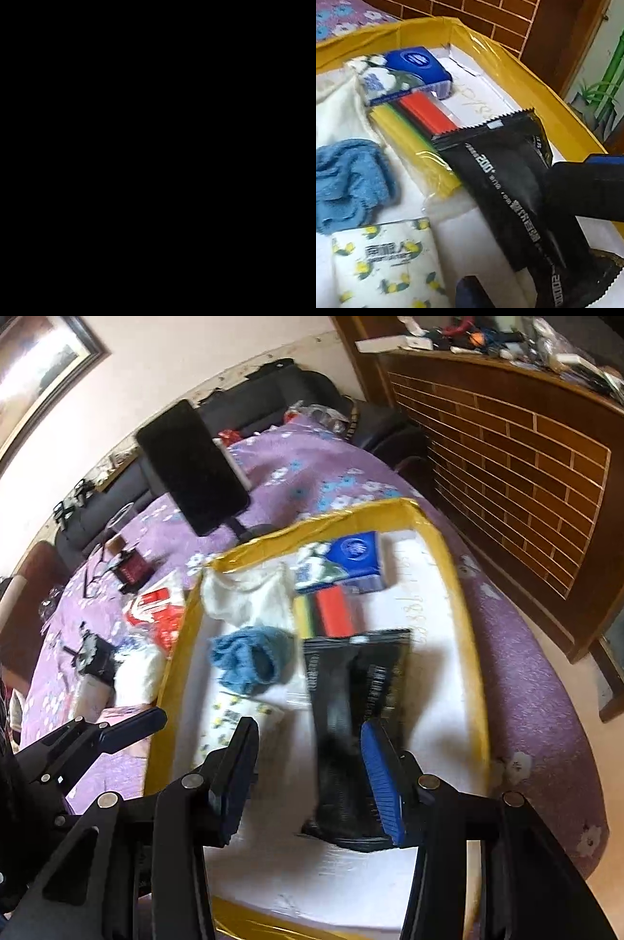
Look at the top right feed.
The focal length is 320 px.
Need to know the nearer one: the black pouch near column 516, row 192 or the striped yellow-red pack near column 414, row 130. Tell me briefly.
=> Going with the black pouch.
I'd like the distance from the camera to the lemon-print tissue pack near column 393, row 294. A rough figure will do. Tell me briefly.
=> Depth: 131 millimetres.
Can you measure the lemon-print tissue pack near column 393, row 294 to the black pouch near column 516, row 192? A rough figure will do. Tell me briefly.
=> My estimate is 83 millimetres.
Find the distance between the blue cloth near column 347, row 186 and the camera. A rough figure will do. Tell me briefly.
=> I'd estimate 157 millimetres.
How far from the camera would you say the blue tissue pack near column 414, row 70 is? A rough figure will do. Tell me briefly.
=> 236 millimetres or so.
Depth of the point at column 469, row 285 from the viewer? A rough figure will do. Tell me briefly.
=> 107 millimetres or so.
